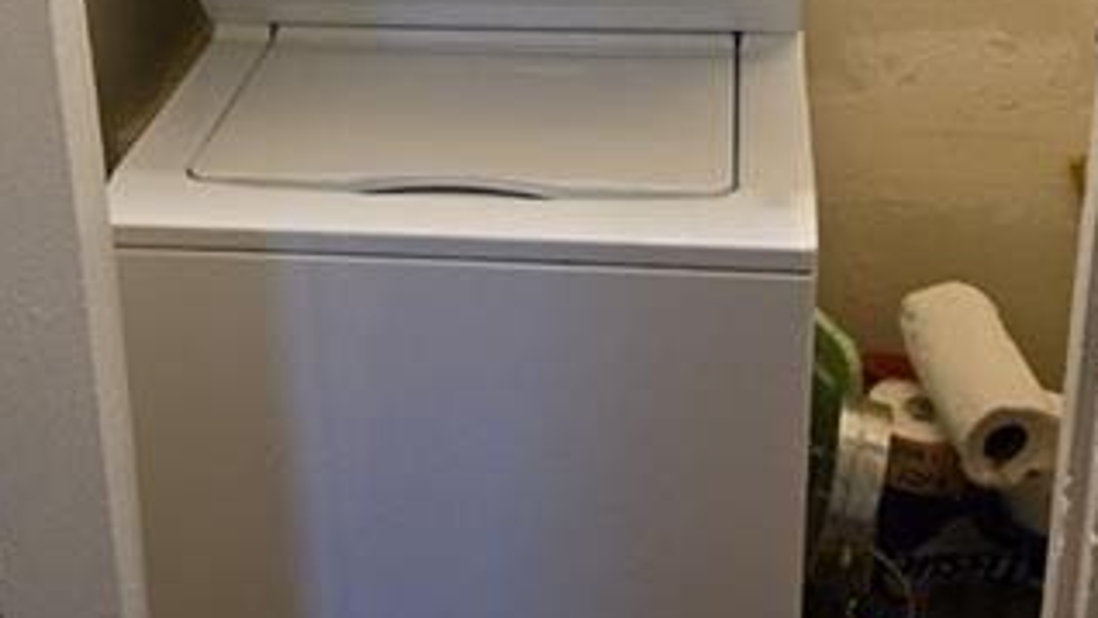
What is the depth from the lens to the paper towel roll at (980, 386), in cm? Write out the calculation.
Edge pixels: (927, 286), (1039, 481)
Physical size across the view: about 23.0 cm
Size in the image = sqrt((1039 - 927)^2 + (481 - 286)^2) = 225 px
Focal length: about 1660 px
Depth = focal length * physical size / size in the image = 1660 * 23.0 / 225 = 169.7 cm
